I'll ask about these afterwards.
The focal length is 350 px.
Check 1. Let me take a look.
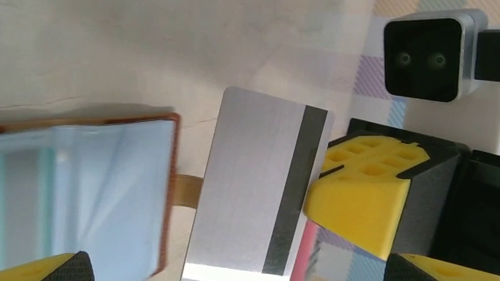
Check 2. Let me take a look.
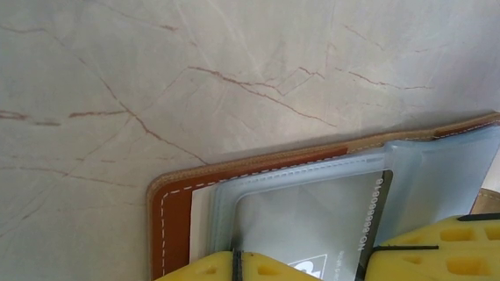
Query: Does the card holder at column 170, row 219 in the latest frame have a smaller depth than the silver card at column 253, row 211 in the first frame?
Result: yes
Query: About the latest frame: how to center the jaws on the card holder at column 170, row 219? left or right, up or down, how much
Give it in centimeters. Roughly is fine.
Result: left by 2 centimeters, then up by 2 centimeters
